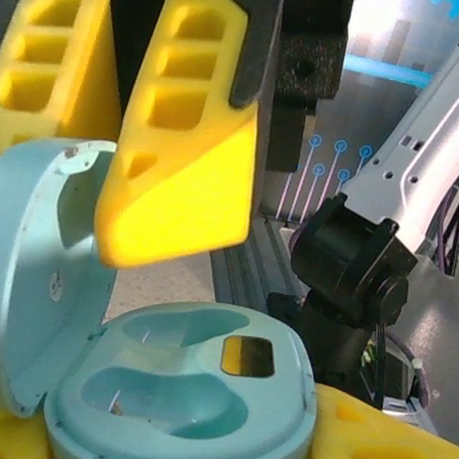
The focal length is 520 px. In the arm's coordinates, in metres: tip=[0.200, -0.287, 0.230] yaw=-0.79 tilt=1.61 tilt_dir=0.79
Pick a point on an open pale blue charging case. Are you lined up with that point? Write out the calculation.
Open pale blue charging case: pixel (178, 444)
Where the gripper would land if it went straight down: below the image
Gap right in the image ≈ -0.005 m
Gap up in the image ≈ -0.025 m (measured parallel to the ground, though from here the point appears above the landing spot)
Image right, in the arm's axes = (cos(yaw), sin(yaw)) = (cos(-0.79), sin(-0.79)) = (0.704, -0.710)
Image up, in the arm's axes = (-sin(yaw), cos(yaw)) = (0.710, 0.704)
Move = gap right × image right + gap up × image up = -0.005 × (0.704, -0.710) + (-0.025) × (0.710, 0.704) = (-0.021, -0.014) m
Goal = tip + move = (0.200, -0.287) + (-0.021, -0.014) = (0.179, -0.301) m
Distance to move = √((-0.021)² + (-0.014)²) = 0.025 m
Lined up (within 0.02 m)? 0.025 ≥ 0.02, so no
